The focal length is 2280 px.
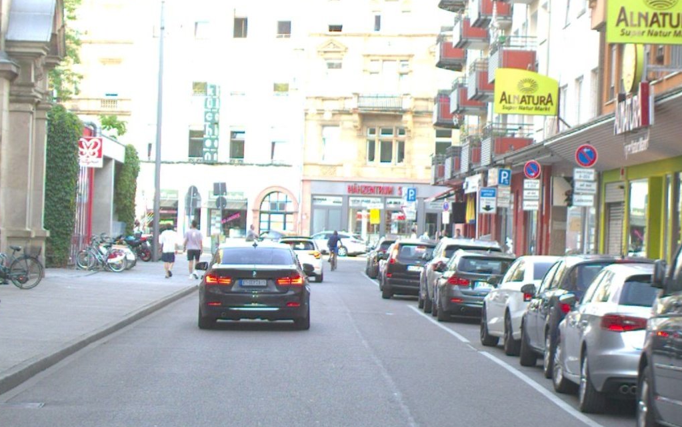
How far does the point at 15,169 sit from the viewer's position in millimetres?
54566

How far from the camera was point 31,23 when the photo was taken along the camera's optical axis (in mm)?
56097

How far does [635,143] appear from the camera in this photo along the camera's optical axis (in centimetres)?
4881

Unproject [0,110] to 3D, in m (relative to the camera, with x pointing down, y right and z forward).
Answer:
(-2.44, -8.14, 54.58)

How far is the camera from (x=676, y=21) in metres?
35.3

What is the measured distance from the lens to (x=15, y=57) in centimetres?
5452

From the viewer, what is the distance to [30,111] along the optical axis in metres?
55.6

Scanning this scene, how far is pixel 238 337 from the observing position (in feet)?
109

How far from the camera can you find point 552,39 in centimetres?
7775

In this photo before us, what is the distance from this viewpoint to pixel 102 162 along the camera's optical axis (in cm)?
7761

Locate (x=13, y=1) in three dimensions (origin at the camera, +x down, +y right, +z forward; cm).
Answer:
(-503, -784, 5466)
